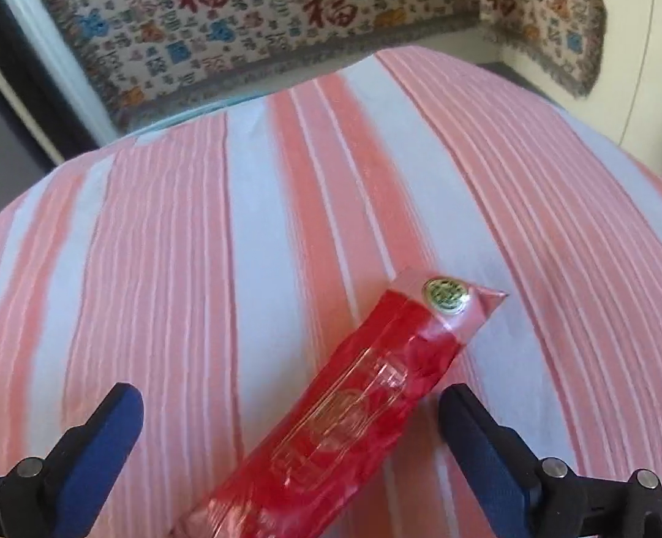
red wrapper in frame:
yes
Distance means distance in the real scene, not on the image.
distance from the point at [48, 276] to the point at [254, 62]:
74 centimetres
